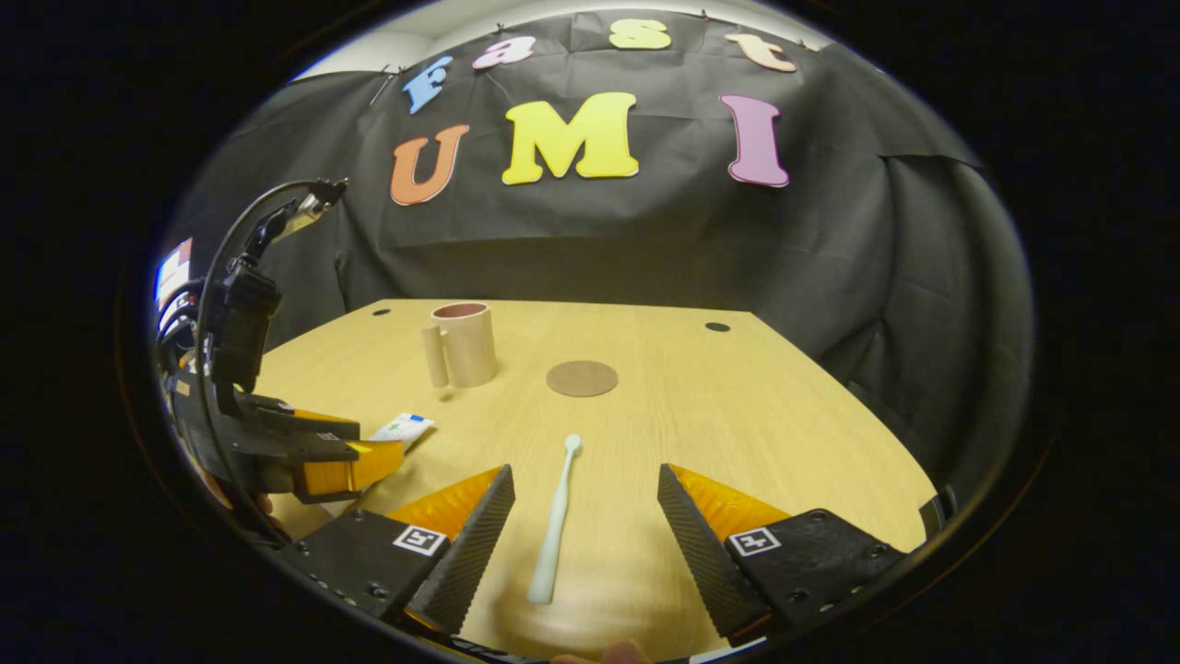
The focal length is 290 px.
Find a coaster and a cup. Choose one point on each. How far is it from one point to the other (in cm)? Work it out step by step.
Coaster: pixel (579, 379), depth ≈ 36.0 cm
Cup: pixel (456, 335), depth ≈ 29.8 cm
Gap in the image plane ≈ 14.6 cm
Depth gap = 36.0 - 29.8 = 6.2 cm
Distance = √(gap in the image plane² + depth gap²) = √(14.6² + 6.2²) = 15.9 cm
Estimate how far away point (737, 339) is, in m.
0.486
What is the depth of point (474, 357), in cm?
32.0
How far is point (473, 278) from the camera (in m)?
0.721
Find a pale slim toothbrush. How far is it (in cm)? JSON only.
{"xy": [547, 561], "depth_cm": 13.1}
